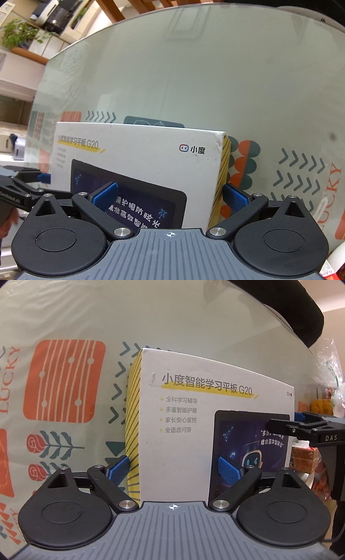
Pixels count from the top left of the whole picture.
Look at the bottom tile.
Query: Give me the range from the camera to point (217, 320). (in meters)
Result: Looks like 0.234 meters.
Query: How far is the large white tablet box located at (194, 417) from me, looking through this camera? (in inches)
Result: Close to 5.5 inches.
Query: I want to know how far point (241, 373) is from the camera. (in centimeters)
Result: Somewhere near 16.0 centimeters.
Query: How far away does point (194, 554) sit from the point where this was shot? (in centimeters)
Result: About 3.5 centimeters.
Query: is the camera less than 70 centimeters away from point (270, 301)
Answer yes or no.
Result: yes
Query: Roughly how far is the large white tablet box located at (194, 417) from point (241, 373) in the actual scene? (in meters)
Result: 0.077 meters or so.
